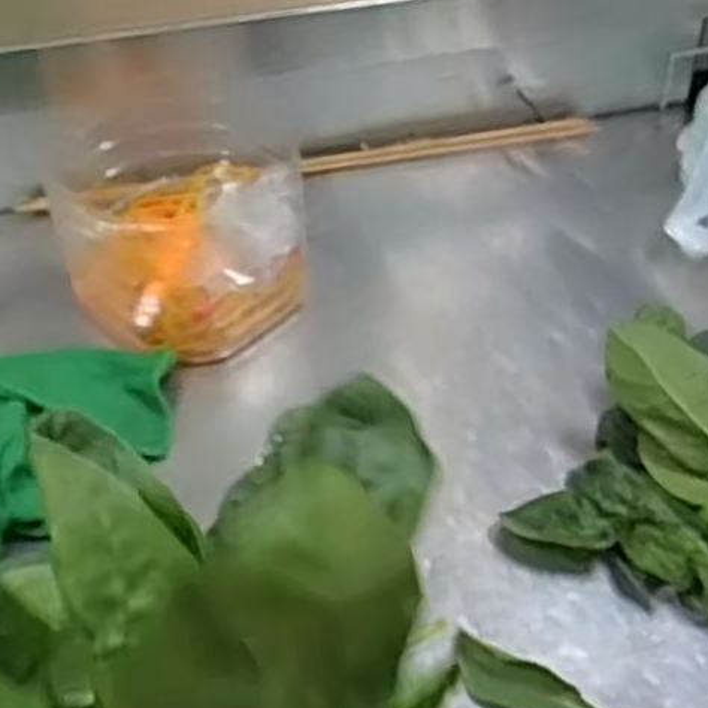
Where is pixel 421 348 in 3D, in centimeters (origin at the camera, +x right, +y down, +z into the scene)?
(4.0, -0.3, 64.4)

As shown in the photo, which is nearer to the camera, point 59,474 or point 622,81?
point 59,474

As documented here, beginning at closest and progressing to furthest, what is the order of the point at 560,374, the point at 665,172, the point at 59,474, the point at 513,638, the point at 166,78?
1. the point at 59,474
2. the point at 513,638
3. the point at 560,374
4. the point at 166,78
5. the point at 665,172

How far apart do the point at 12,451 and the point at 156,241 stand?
0.506 ft

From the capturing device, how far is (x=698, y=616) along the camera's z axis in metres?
0.525

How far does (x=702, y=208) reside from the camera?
0.690 m

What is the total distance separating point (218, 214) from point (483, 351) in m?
0.173

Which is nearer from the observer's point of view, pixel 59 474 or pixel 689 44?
pixel 59 474

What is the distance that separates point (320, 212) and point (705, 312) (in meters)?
0.253

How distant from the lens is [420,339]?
648 millimetres

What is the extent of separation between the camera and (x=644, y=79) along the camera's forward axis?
0.818 meters

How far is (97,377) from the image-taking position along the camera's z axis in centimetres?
61.1

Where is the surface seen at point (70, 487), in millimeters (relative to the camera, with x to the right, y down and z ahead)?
(-60, 28, 241)

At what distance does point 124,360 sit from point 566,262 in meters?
0.285

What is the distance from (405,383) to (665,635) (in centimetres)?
20.1

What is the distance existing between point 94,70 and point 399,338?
267 millimetres

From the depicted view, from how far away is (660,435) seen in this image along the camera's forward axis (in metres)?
0.547

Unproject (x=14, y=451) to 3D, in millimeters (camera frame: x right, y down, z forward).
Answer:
(-167, 48, 563)

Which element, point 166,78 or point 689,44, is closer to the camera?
point 166,78

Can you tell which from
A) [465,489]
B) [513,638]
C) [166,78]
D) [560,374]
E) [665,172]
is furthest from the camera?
[665,172]

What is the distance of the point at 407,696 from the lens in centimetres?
24.0

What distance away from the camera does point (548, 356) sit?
0.650m

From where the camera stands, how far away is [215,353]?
64.0cm
